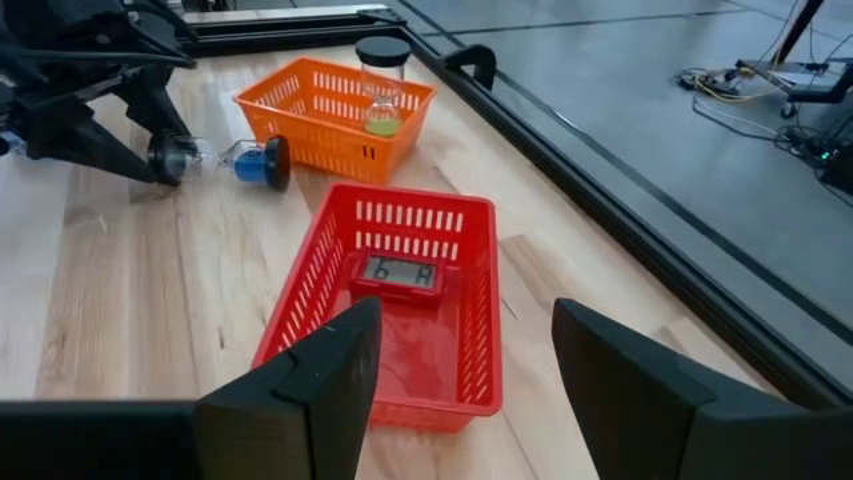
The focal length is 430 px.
shift to point the gripper at the red basket at pixel 419,400: left 14 mm / down 79 mm
the blue-sand timer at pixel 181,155 fingertip range: 333 mm
the red basket at pixel 419,400 along-axis offset from the jaw tips: 61 mm
